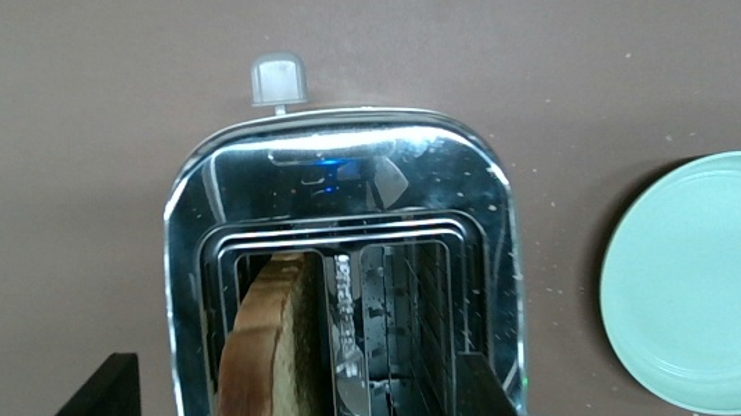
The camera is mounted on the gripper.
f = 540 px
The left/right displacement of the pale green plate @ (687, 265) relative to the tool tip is 11.0 in to the right.
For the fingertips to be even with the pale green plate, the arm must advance 9.5 in.
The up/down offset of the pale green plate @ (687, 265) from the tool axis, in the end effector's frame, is 1.5 in down.
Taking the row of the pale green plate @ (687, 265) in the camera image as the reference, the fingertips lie below it.
